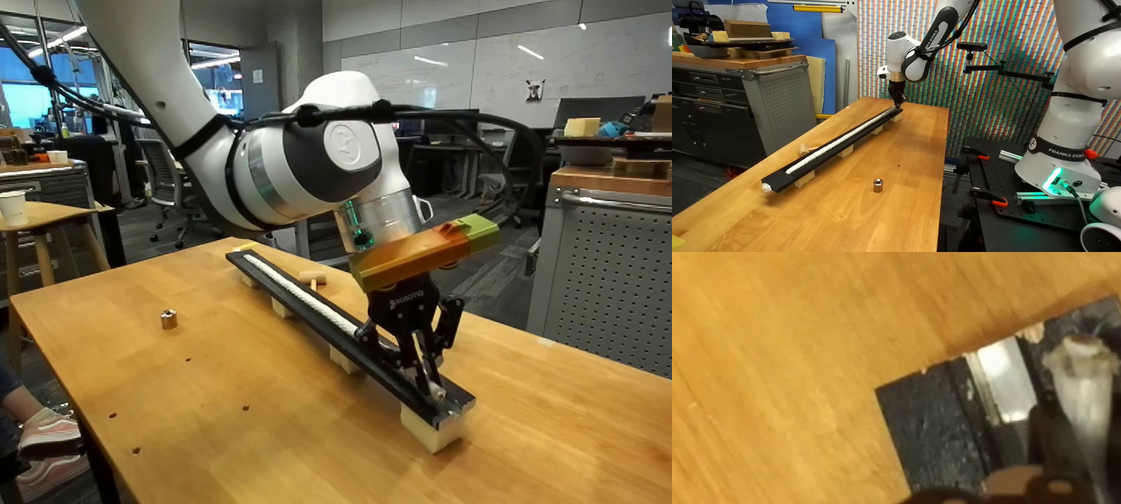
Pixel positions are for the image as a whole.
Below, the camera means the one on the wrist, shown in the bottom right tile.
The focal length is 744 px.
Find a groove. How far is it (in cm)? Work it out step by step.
Position in the image: (1008, 383)
Edges: (989, 346), (1016, 421)
Apparent size = sqrt((1016 - 989)^2 + (421 - 346)^2) = 80 px
Actual size ≈ 2.1 cm
Depth = focal length * actual size / apparent size = 744 * 2.1 / 80 = 19.5 cm
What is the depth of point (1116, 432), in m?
0.158
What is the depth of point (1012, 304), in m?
0.245
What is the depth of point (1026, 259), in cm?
24.3
